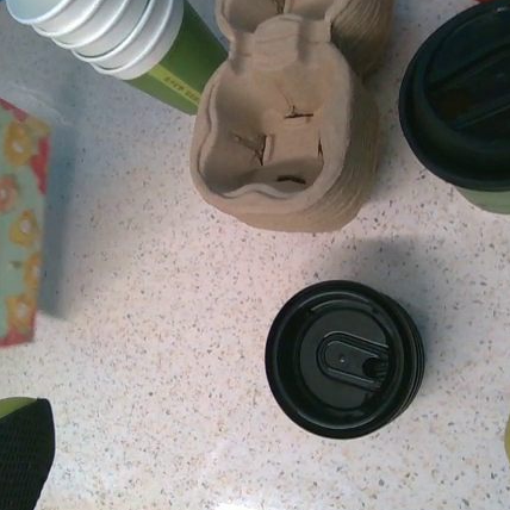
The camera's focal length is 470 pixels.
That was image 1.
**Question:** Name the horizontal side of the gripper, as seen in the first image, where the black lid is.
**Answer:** right

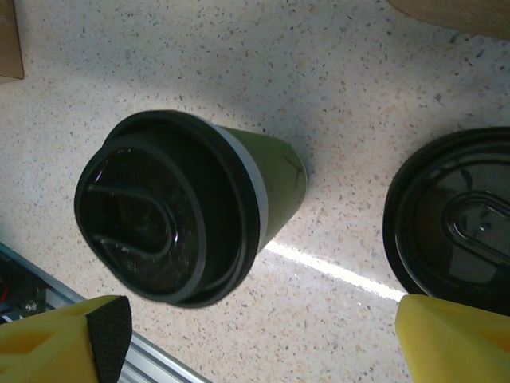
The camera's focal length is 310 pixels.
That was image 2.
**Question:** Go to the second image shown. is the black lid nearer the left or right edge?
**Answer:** left

